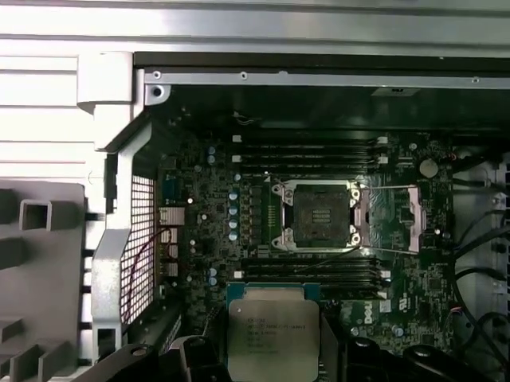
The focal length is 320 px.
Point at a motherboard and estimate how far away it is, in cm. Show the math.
Position in the image: (347, 215)
Endpoints: (161, 241), (451, 243)
Size in the image = √((451 - 161)² + (243 - 241)²) = 290 px
Physical size ≈ 30.0 cm
Depth = focal length × physical size / size in the image = 320 × 30.0 / 290 = 33.1 cm
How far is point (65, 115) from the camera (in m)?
0.35
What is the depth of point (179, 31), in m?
0.35
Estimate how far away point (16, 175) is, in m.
0.34
